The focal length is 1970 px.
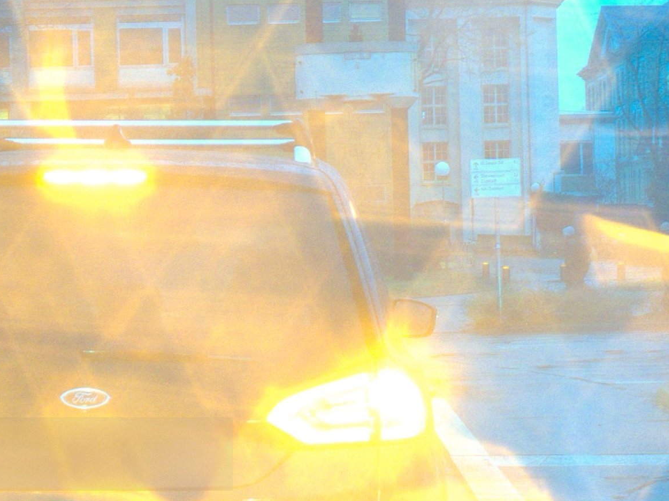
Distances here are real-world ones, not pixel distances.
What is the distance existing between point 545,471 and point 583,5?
465 cm

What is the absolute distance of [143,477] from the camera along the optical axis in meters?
4.72

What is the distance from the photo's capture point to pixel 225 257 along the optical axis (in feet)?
15.6

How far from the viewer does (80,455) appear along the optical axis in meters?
4.72

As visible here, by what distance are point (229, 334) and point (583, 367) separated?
8179mm

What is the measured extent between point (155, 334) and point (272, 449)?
40 centimetres

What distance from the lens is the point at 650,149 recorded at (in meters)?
12.6

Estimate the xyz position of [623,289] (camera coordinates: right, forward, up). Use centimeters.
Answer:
(186, 1271, -25)

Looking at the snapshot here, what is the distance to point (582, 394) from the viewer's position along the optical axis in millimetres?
12702

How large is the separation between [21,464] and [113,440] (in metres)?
0.23

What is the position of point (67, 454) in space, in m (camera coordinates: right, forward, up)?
(-0.65, 4.76, -0.49)

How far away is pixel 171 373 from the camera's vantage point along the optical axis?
4731mm

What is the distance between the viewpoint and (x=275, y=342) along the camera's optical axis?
188 inches

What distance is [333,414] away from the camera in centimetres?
483

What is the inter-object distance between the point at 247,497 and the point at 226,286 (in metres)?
0.51

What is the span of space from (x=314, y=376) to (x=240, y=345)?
0.19 meters

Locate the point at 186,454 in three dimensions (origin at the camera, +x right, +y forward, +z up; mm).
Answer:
(-357, 4740, -488)

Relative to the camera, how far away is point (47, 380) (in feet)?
15.4
